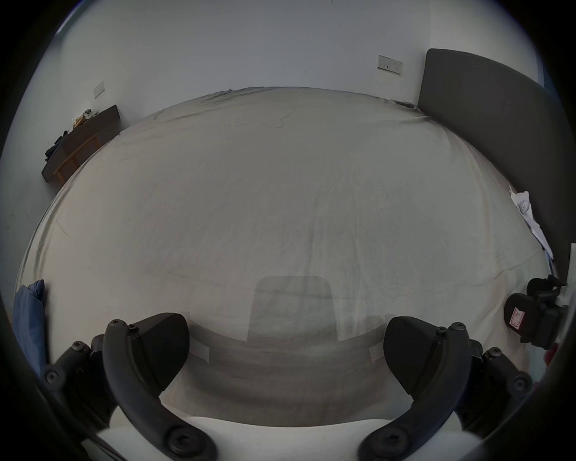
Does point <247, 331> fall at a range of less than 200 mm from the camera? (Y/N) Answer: Y
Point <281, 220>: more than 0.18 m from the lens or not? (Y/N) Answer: N
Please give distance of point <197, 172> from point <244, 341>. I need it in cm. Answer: Roughly 19.8 cm.
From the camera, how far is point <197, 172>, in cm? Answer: Roughly 19.4 cm from the viewpoint.
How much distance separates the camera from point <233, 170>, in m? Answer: 0.192 m.
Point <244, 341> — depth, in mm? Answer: Roughly 84 mm.
